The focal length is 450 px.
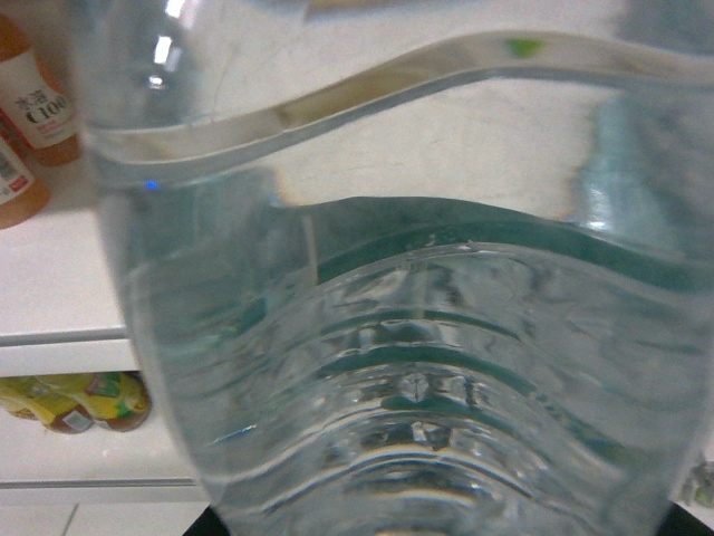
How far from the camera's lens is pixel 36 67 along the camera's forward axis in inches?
16.87

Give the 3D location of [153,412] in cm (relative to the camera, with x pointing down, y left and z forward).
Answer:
(17.6, 28.4, 59.5)

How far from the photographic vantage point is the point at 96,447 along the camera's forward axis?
0.574 m

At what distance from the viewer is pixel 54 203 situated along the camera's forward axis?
0.444m

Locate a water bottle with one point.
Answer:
(402,336)

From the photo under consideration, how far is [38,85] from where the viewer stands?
429mm

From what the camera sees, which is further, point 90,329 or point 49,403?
point 49,403

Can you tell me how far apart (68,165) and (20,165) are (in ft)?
0.243

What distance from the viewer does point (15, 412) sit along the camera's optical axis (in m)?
0.579

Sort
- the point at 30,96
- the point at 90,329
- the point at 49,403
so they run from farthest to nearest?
the point at 49,403 → the point at 30,96 → the point at 90,329

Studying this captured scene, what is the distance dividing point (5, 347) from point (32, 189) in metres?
0.174

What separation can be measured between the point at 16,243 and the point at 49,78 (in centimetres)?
17.4

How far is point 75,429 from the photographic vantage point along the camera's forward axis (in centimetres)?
56.9

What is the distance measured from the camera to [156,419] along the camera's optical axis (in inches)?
23.32

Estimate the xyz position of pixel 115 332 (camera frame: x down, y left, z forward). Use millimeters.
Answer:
(36, 174, 309)

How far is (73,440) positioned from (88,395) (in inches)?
4.87

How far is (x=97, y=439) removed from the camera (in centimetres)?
58.0
